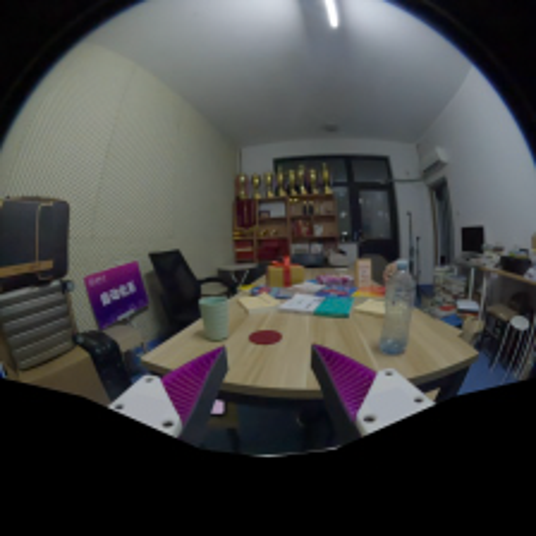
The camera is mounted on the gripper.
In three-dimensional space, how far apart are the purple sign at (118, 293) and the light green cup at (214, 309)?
136.3 centimeters
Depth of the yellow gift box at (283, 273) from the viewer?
117.2 centimeters
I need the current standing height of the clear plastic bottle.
18.2 centimeters
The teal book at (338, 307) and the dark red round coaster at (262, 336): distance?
33.2 centimeters
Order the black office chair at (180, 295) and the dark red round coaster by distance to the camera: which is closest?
the dark red round coaster
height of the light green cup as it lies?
10.5 centimeters
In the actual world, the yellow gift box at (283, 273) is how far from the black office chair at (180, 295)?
104.3 centimeters
